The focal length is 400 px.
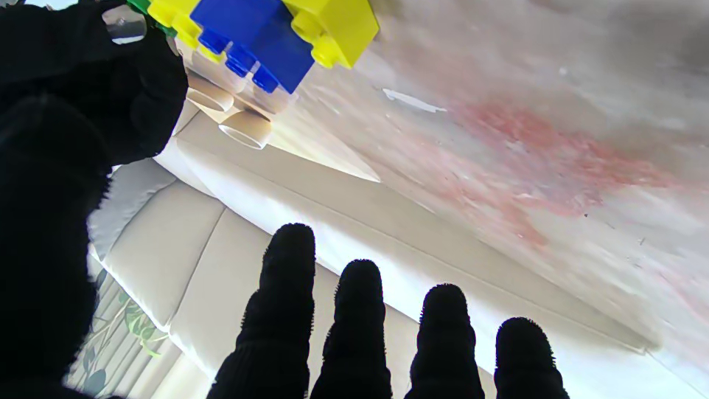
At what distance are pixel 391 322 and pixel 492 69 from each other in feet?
1.418

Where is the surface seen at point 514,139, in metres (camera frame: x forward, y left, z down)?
(0.170, -0.065, -0.025)

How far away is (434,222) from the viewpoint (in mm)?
525

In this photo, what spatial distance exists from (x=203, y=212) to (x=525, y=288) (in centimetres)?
51.4

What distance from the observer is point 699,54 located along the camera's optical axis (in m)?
0.082

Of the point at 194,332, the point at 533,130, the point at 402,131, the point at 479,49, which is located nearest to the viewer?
the point at 479,49

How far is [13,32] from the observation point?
0.133 m

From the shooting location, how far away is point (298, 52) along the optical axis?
13.9cm

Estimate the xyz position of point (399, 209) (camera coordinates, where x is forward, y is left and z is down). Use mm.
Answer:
(546, -59, 14)

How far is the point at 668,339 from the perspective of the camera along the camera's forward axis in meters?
0.369

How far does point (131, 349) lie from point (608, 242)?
0.681 m

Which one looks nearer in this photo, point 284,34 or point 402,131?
point 284,34

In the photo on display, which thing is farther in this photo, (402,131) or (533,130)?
(402,131)

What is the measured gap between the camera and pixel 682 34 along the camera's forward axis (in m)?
0.080

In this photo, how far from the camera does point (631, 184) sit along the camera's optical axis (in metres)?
0.147

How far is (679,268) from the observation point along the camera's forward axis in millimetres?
192

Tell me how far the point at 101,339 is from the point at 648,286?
751mm

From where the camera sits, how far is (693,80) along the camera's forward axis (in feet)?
0.292

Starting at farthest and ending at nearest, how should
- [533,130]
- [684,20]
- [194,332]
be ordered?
1. [194,332]
2. [533,130]
3. [684,20]

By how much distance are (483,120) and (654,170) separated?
0.061 metres

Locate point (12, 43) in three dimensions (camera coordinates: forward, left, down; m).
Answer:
(0.133, 0.121, -0.055)

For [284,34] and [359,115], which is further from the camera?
[359,115]

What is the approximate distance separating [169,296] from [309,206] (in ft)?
0.919
